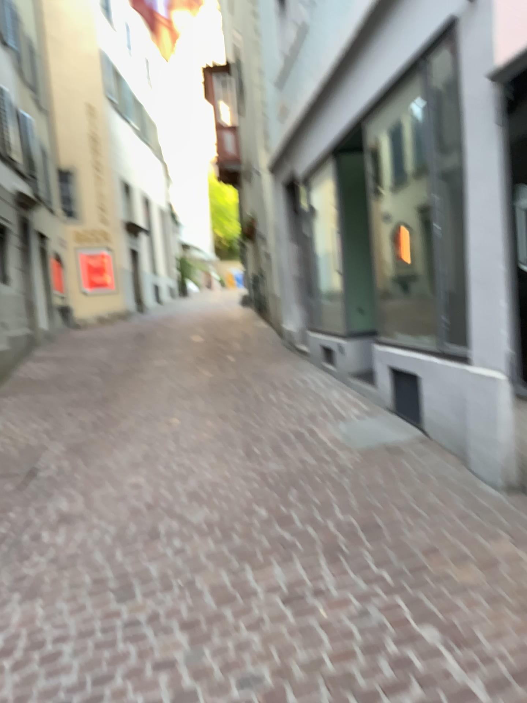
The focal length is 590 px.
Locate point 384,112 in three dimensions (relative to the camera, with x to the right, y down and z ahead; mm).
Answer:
(914, -1732, 4434)

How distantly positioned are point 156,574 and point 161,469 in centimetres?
146

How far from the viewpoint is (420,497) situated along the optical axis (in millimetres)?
3117

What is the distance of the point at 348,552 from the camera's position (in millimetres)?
2686

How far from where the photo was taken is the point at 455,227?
3381 millimetres

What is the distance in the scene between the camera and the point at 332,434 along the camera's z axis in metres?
4.48

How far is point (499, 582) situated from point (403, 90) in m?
3.15

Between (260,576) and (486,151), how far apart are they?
2.29 meters

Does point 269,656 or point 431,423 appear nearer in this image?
point 269,656

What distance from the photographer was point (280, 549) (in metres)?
2.81

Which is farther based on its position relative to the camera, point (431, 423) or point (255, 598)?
point (431, 423)

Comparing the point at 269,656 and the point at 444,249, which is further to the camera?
the point at 444,249

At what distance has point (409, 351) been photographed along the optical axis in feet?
14.3

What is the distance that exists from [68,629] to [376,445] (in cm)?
231

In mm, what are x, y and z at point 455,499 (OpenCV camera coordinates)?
(980, 791, 3000)

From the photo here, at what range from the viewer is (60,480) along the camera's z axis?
430 centimetres

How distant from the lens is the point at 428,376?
397 cm

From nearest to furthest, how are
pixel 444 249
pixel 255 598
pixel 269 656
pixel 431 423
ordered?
1. pixel 269 656
2. pixel 255 598
3. pixel 444 249
4. pixel 431 423

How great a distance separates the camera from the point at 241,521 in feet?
10.4

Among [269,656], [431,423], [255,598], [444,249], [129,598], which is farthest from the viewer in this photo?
[431,423]

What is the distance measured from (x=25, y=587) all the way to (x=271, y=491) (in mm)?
1405

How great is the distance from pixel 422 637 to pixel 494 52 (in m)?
2.54

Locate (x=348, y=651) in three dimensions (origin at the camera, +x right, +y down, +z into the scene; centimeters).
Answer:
(30, 105, 202)
